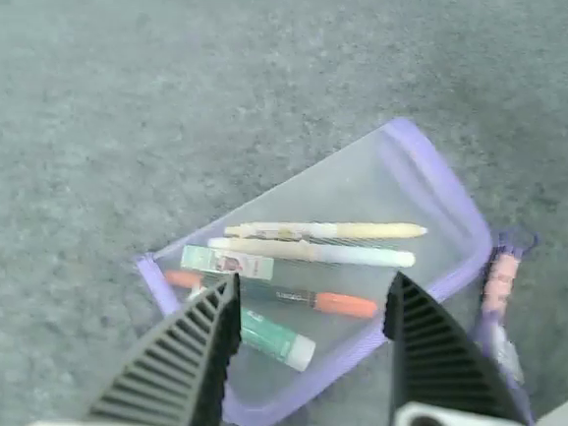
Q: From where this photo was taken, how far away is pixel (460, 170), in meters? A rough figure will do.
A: 0.35 m
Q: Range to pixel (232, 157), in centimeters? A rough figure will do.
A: 34 cm
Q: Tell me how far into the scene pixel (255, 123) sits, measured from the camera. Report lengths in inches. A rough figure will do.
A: 14 in
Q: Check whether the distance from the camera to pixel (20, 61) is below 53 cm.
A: yes
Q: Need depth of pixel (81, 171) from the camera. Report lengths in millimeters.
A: 321 mm
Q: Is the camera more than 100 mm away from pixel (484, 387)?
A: no
